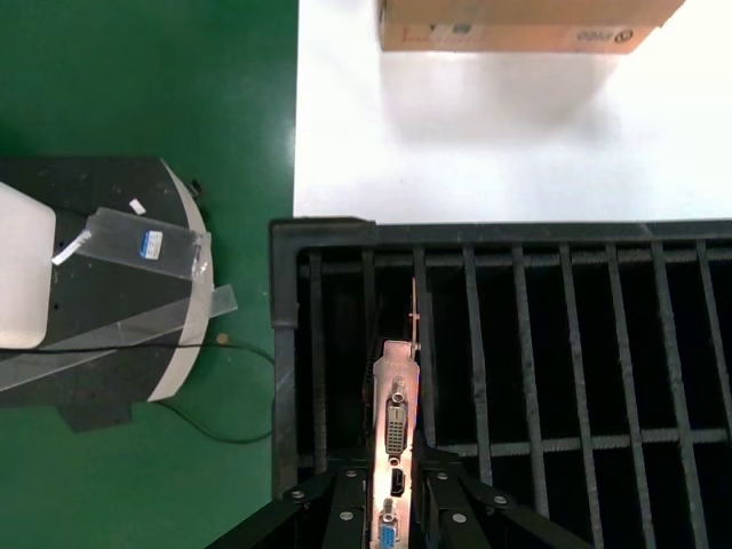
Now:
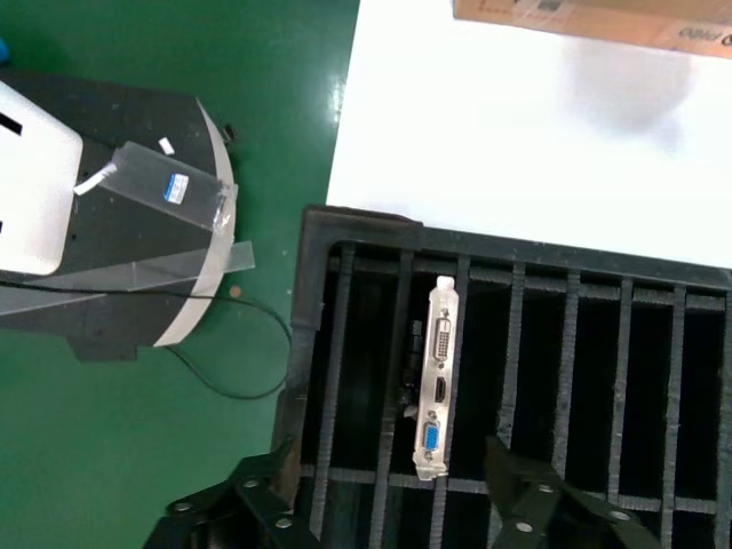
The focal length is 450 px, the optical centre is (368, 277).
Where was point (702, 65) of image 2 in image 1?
[604, 62]
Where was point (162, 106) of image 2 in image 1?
[129, 170]
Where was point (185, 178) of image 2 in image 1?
[159, 234]
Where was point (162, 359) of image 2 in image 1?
[158, 416]
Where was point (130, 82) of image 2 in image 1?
[95, 154]
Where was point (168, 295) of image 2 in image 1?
[157, 347]
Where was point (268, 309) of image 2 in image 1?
[256, 350]
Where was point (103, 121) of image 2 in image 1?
[73, 192]
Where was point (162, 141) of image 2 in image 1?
[133, 202]
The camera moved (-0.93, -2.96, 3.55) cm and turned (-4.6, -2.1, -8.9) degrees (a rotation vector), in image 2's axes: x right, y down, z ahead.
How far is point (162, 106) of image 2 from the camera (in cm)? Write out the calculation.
In image 1: (129, 170)
Lens distortion: small
Corrected for the turn = (129, 170) rotated by (4.6, 2.1, 8.9) degrees = (166, 98)
Disparity in y = 98 - 106 = -8 px, too small to triangulate
Estimated depth ~ 88.3 cm
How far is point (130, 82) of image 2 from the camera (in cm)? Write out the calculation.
In image 1: (95, 154)
Lens distortion: small
Corrected for the turn = (95, 154) rotated by (4.6, 2.1, 8.9) degrees = (135, 77)
Disparity in x = 135 - 130 = 5 px, too small to triangulate
Estimated depth ~ 111.2 cm
